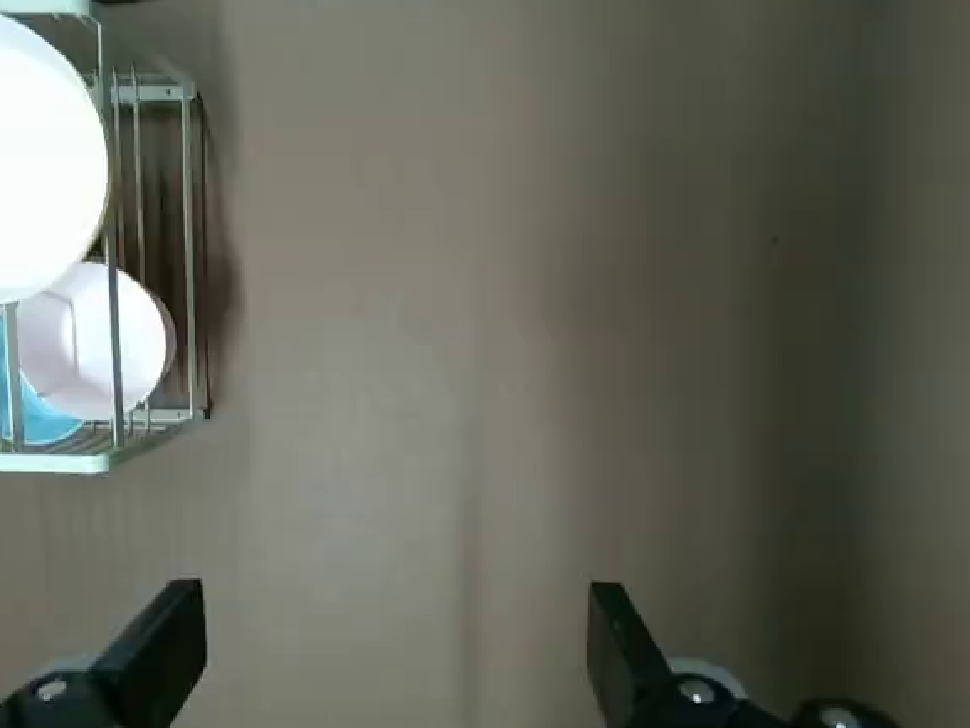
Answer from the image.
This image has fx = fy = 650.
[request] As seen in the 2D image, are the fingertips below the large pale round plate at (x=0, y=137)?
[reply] yes
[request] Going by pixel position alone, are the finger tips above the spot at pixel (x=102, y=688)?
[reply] yes
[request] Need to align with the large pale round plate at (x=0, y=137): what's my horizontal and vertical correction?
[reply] left 28.5 centimetres, up 17.6 centimetres
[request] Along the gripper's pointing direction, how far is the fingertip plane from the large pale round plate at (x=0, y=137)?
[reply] 29.2 centimetres
